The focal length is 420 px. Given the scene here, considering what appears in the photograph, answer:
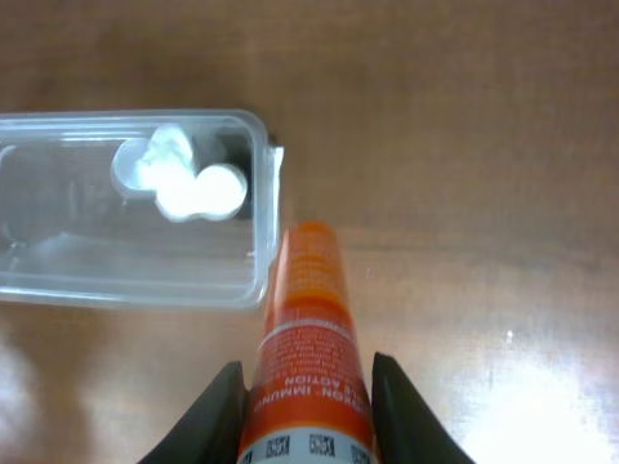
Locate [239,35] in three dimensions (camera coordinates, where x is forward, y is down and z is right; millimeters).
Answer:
(354, -168, -60)

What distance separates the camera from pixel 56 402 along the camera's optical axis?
44.0 centimetres

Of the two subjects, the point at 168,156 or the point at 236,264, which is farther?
the point at 236,264

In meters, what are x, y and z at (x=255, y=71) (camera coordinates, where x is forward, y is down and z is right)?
(0.357, -0.138, -0.046)

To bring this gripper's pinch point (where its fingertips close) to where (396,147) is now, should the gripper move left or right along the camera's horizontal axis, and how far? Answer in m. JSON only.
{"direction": "right", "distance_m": 0.077}

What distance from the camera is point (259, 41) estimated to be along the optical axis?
1.158 feet

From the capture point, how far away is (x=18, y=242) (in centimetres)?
41.5

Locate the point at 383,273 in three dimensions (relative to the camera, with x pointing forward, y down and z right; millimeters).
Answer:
(371, 37, 65)

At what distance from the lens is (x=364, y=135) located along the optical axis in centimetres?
35.4

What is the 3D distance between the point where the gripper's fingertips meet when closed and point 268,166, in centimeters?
19.4

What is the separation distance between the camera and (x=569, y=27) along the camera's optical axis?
32.2 centimetres

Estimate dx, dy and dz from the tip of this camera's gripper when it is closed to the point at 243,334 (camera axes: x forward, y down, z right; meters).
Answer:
(0.303, 0.063, -0.059)

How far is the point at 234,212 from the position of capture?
272 millimetres

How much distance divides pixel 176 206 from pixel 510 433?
348 mm

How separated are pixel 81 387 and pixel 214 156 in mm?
290

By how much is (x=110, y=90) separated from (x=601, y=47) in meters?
0.408

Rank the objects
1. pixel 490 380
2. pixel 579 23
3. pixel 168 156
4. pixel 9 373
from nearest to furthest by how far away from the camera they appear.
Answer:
pixel 168 156 → pixel 579 23 → pixel 490 380 → pixel 9 373

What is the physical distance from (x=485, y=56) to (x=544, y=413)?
1.007 feet

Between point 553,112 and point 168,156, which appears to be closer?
point 168,156

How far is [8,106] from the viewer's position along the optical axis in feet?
1.291

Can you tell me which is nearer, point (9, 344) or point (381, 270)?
point (381, 270)

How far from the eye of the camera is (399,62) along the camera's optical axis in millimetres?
341

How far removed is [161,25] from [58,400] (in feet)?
1.310

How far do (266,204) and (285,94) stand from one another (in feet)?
0.422

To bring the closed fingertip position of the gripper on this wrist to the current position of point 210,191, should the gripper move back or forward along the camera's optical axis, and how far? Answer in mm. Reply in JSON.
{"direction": "forward", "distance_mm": 168}

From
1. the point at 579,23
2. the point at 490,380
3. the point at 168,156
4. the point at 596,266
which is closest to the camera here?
the point at 168,156

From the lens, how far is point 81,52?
0.375 meters
